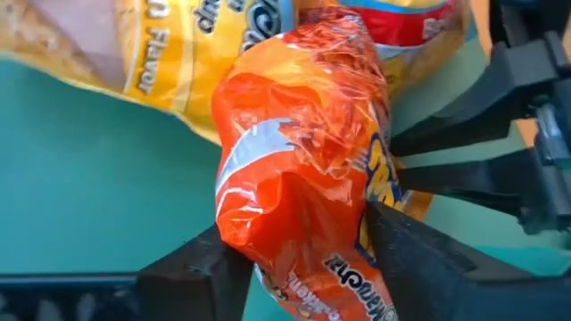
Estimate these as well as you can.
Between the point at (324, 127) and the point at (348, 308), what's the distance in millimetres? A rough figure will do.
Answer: The distance separating the point at (324, 127) and the point at (348, 308) is roughly 66 mm.
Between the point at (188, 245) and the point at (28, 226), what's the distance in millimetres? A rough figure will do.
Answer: The distance separating the point at (188, 245) and the point at (28, 226) is roughly 85 mm.
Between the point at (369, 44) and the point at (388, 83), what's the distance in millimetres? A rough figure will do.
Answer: The distance separating the point at (369, 44) and the point at (388, 83) is roughly 42 mm.
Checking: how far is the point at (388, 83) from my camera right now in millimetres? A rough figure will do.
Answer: The estimated depth of the point at (388, 83) from the camera is 146 mm.
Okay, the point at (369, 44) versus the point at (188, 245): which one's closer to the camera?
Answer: Measured from the camera, the closer of the point at (369, 44) and the point at (188, 245) is the point at (188, 245).
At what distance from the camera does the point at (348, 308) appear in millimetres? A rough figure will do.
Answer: The point at (348, 308) is at a depth of 102 mm.
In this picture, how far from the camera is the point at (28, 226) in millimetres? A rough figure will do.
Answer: The image puts the point at (28, 226) at a depth of 110 mm.
